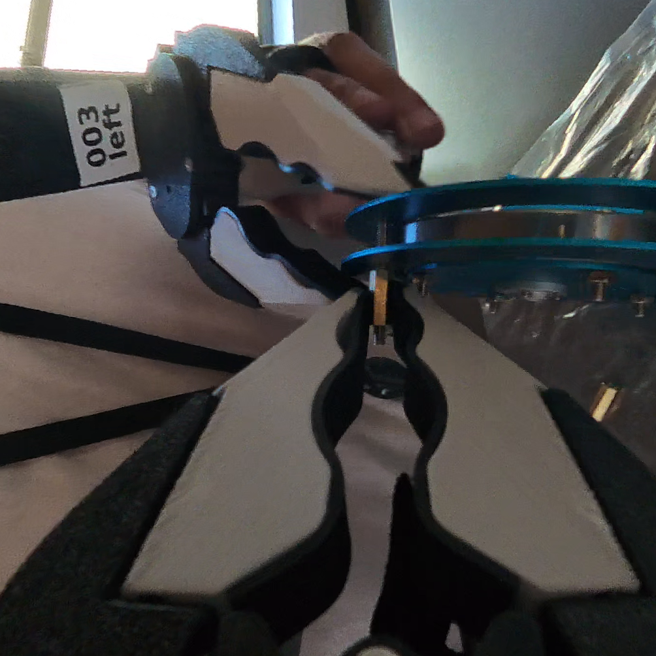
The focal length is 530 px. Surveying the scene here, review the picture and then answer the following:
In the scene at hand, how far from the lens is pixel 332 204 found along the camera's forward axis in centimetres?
21.8

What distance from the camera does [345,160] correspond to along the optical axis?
5.78 inches

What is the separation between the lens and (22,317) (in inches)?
11.75

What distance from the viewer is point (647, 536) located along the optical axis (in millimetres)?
64

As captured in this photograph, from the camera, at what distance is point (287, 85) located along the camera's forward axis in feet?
0.53

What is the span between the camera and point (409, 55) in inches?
14.60

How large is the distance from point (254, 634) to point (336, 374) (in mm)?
49

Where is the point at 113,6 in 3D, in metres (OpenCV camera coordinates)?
(-0.858, -1.313, 2.313)

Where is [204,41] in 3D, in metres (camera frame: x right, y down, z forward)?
(-0.041, -0.099, 0.193)

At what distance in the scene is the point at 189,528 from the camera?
0.07 metres

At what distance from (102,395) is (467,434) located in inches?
10.18

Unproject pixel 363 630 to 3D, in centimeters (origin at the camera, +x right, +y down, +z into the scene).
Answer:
(2.1, 16.2, 27.5)

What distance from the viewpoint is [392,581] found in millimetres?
270

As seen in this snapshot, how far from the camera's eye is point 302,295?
0.580ft

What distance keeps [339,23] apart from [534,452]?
2659 millimetres
